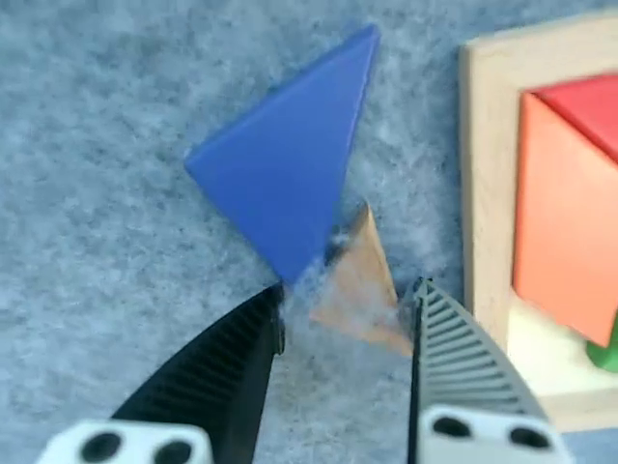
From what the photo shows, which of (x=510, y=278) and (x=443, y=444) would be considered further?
(x=510, y=278)

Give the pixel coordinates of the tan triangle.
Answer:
[363, 289]

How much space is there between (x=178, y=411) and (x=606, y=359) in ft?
0.364

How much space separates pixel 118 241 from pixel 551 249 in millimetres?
107

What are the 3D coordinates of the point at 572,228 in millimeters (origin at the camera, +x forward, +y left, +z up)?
(98, -59, 1)

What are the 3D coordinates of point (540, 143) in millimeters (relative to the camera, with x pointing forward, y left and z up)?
(88, -47, 18)

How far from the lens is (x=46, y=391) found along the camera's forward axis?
0.487 ft

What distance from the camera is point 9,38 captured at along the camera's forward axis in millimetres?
90

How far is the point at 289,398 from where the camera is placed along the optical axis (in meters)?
0.146

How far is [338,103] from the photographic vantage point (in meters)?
0.087

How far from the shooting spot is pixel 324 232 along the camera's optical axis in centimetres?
10.2

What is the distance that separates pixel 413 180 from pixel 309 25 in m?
0.041

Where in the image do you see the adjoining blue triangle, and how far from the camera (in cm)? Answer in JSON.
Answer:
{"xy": [282, 160], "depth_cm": 9.3}

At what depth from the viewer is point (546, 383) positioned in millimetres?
134

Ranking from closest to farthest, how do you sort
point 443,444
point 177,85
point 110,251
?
point 443,444 → point 177,85 → point 110,251

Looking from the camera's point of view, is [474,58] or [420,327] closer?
[474,58]

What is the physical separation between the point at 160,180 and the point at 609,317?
116 millimetres

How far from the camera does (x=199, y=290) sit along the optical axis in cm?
12.3

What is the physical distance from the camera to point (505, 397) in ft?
0.266
